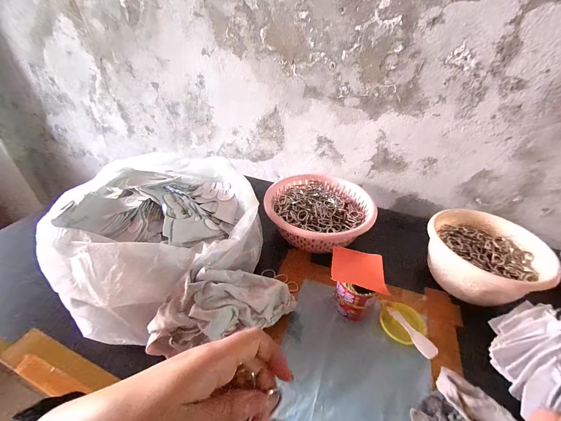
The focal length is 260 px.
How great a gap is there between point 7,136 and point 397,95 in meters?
1.172

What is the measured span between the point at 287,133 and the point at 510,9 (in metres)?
0.438

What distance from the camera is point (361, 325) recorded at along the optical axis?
1.330 ft

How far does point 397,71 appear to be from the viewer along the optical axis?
19.51 inches

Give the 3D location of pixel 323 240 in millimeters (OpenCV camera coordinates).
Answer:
(81, 56, 483)

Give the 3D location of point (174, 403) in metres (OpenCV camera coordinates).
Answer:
(-0.064, 0.116, 0.155)

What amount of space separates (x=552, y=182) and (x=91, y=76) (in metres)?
1.140

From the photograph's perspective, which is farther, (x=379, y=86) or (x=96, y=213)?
(x=379, y=86)

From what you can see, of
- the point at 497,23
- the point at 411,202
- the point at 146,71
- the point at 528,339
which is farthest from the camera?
the point at 146,71

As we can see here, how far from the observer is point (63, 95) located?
2.656 feet

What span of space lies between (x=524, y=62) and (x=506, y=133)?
4.63 inches

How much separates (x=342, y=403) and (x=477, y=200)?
499 millimetres

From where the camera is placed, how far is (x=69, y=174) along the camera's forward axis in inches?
39.56

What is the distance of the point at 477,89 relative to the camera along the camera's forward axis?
46.6 cm

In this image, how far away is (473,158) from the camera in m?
0.526

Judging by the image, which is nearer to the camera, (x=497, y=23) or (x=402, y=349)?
(x=402, y=349)

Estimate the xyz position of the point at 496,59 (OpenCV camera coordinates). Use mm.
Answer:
(366, -256, 435)

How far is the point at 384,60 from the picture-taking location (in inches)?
19.43

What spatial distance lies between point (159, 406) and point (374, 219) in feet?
1.444

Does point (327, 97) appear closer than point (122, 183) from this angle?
No

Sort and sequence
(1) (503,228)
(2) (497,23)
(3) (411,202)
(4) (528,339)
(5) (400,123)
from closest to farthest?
(4) (528,339) → (2) (497,23) → (1) (503,228) → (5) (400,123) → (3) (411,202)

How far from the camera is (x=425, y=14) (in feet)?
1.436

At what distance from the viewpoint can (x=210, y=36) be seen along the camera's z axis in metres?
0.584
